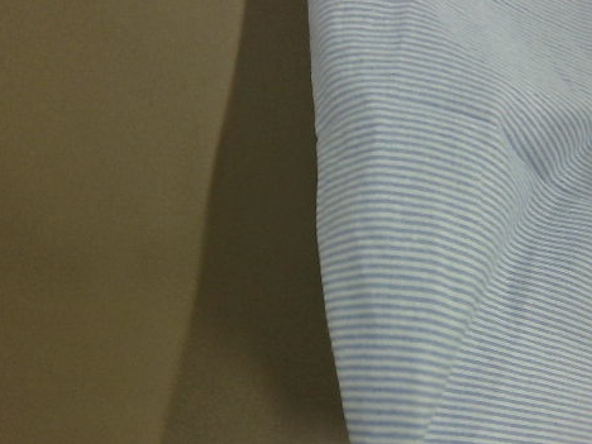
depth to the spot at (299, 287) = 22.6 centimetres
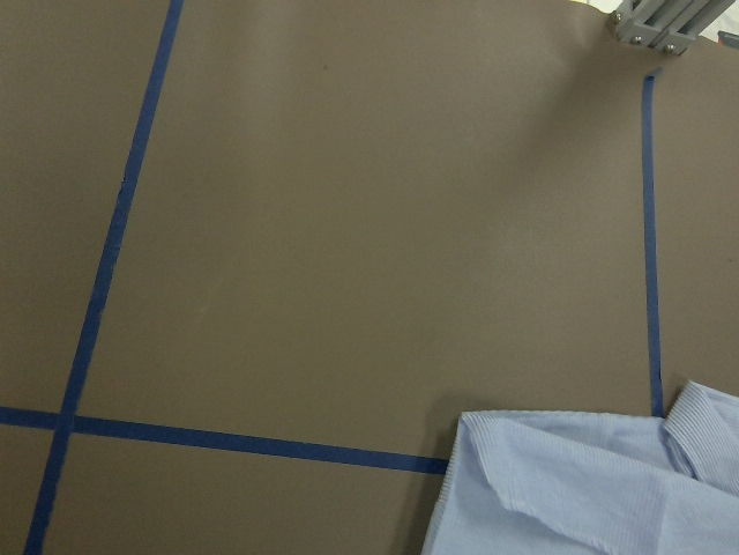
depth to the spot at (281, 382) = 35.0 centimetres
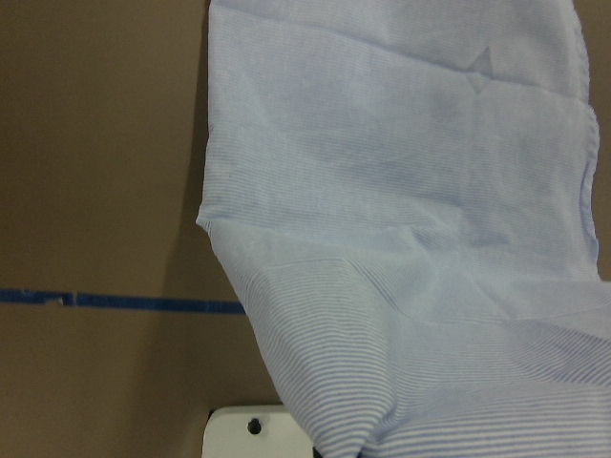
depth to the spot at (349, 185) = 36.1 centimetres
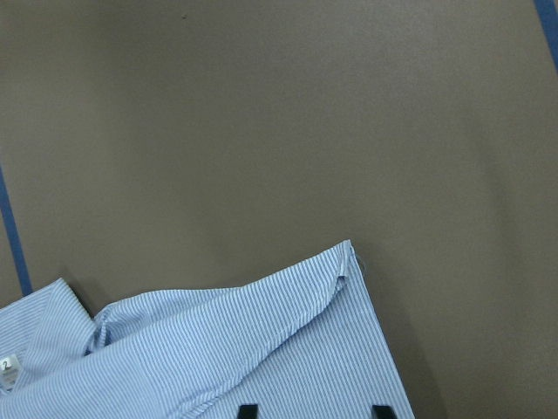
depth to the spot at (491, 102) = 24.1 centimetres
